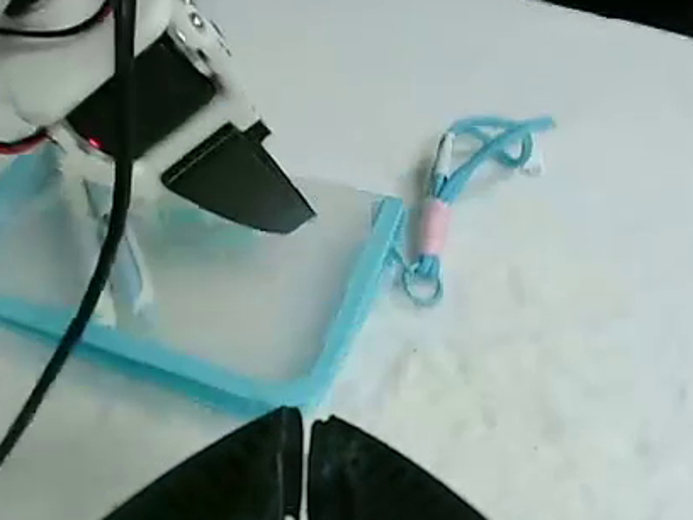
Q: What's the z-distance of the spot at [444, 347] from the camera?
A: Approximately 34.9 cm.
Q: Estimate depth: the spot at [692, 269].
A: Approximately 37.3 cm.
Q: How far does the camera sit from the spot at [636, 199]?
A: Approximately 39.9 cm.
